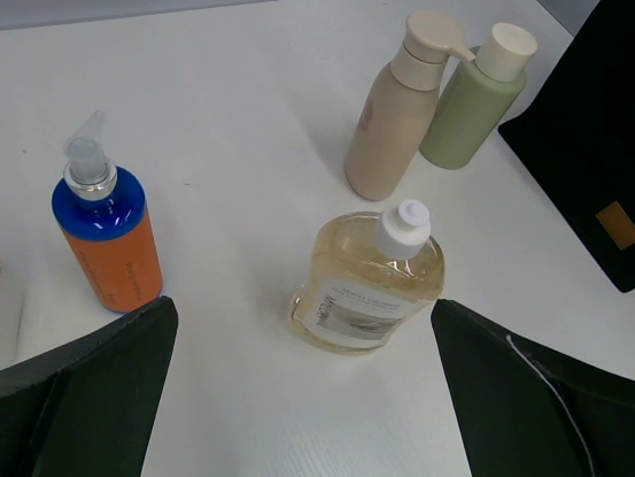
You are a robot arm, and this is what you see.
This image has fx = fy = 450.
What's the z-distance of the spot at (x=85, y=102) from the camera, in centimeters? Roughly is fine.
48
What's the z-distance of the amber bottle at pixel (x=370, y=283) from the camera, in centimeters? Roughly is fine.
28
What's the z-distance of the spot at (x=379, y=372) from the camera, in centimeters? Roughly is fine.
39
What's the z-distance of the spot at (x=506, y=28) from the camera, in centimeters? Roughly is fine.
44
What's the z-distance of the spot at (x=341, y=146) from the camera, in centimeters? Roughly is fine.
53
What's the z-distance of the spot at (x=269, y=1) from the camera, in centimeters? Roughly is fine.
64
